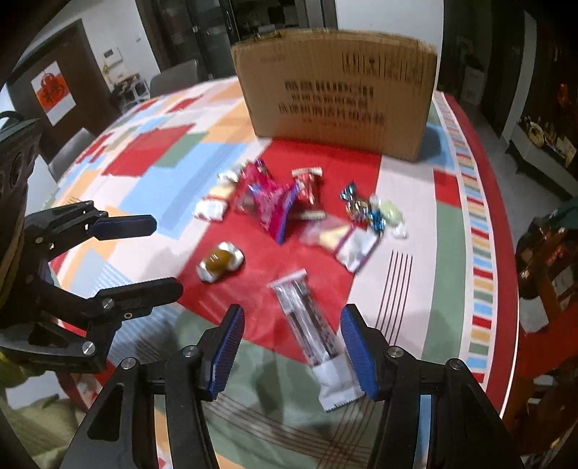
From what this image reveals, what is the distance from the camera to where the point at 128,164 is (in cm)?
36.6

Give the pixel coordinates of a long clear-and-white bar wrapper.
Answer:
(312,335)

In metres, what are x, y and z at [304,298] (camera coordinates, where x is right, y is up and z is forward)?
(0.009, -0.036, 0.159)

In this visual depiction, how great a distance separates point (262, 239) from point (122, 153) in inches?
20.77

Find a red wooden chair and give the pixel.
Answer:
(550, 274)

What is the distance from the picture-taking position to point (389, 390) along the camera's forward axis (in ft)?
0.199

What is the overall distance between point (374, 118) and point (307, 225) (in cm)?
14.9

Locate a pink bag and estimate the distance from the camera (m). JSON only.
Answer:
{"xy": [269, 201], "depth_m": 0.194}

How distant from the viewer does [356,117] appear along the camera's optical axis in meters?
0.218

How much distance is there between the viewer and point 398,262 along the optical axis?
0.588 ft

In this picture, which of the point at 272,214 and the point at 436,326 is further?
the point at 272,214

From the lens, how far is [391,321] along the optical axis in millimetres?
155

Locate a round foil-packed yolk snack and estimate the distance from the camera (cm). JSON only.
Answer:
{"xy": [219, 266], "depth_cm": 18.9}

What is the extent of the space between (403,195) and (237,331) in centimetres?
21.0

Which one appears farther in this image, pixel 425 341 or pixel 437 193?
pixel 437 193

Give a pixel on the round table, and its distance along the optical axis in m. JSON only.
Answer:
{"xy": [451, 253], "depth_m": 0.174}

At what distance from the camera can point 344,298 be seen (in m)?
0.170

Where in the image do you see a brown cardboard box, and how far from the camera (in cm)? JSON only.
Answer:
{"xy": [335, 90], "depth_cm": 19.7}

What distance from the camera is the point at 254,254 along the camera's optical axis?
20.3 cm

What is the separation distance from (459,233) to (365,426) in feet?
0.653

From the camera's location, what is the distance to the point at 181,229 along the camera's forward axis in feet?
0.765

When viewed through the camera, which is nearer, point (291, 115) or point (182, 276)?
point (182, 276)

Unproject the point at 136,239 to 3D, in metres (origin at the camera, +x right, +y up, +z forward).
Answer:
(-0.203, 0.011, 0.239)
